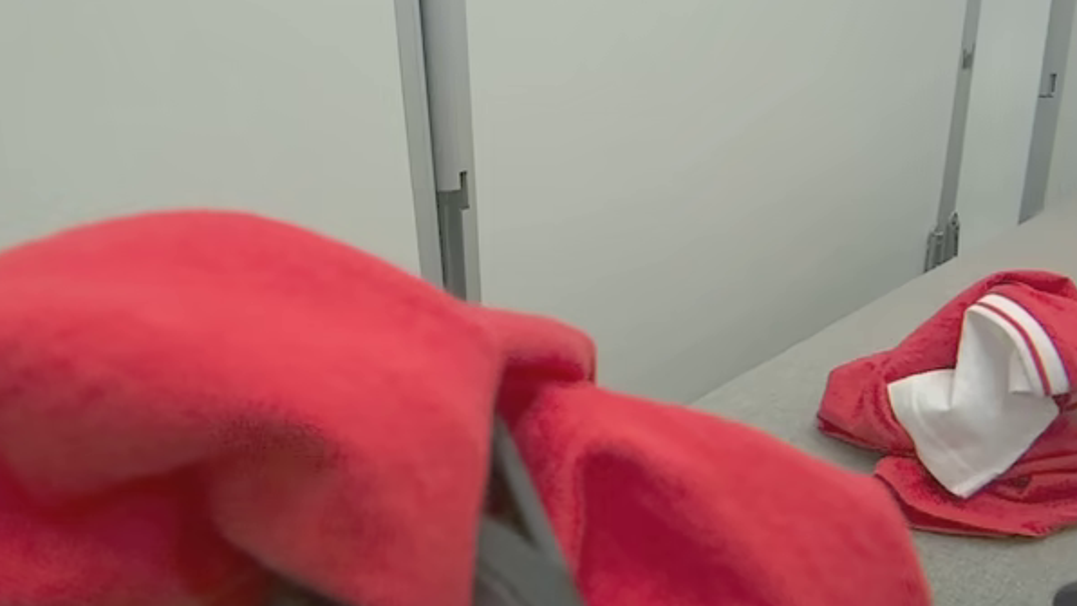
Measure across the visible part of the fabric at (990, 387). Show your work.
True size ≈ 13.4 cm
Edge pixels: (942, 308), (1072, 523)
Size in pixels = √((1072 - 942)² + (523 - 308)²) = 251 px
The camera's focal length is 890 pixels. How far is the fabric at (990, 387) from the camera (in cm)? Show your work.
Depth = focal length · true size / size in pixels = 890 · 13.4 / 251 = 47.5 cm
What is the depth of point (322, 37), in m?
0.66
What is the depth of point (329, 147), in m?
0.68
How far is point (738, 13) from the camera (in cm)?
97.0
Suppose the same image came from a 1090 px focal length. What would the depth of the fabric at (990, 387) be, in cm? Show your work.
Depth = focal length · true size / size in pixels = 1090 · 13.4 / 251 = 58.2 cm
